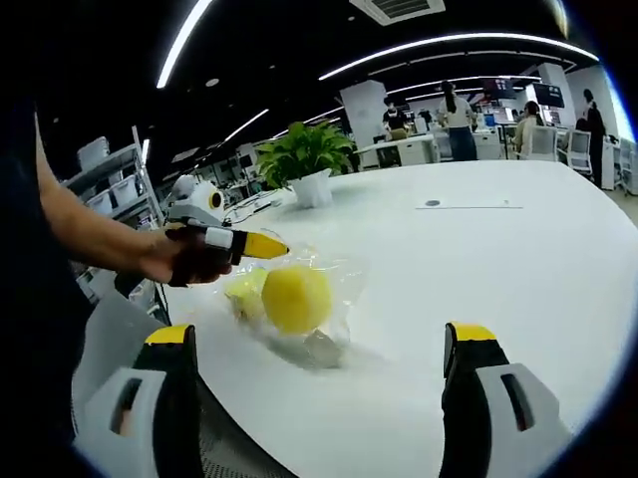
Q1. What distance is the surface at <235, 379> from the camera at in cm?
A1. 20.7

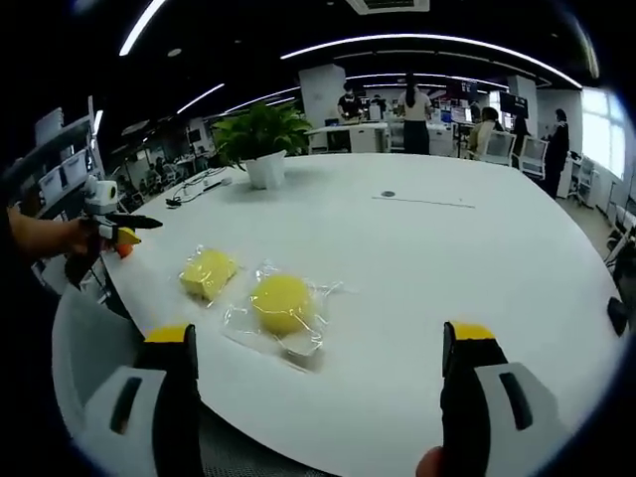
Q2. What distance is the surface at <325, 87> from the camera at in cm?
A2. 446.3

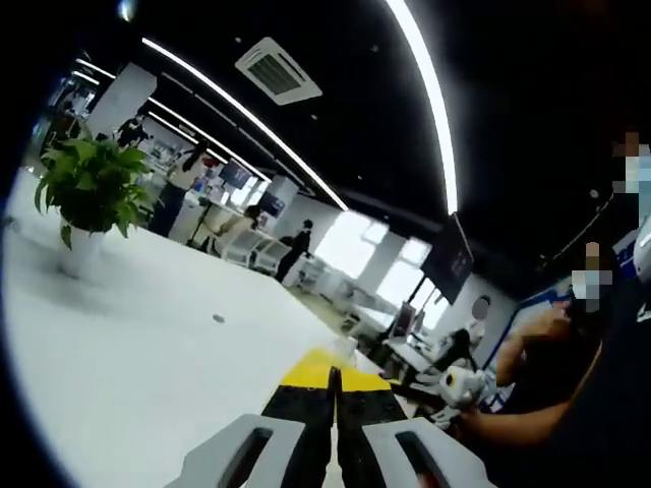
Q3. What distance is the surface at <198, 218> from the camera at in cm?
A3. 275.1

